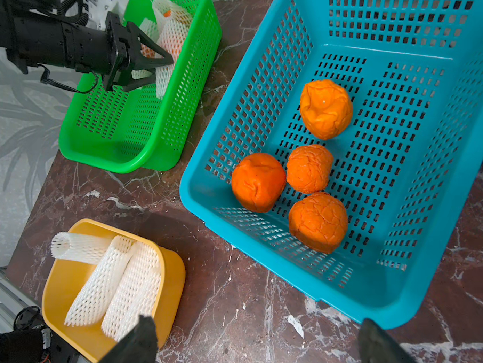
Looking at the gripper, is the blue basket at pixel [423, 49] off to its left or its right?

Right.

Are my fingertips within 60 centimetres of the bright orange at pixel [325, 106]? Yes or no?

Yes.

how far is the blue basket at pixel [423, 49] in front of gripper along the direction its pointing
A rough figure will do.

30 centimetres.

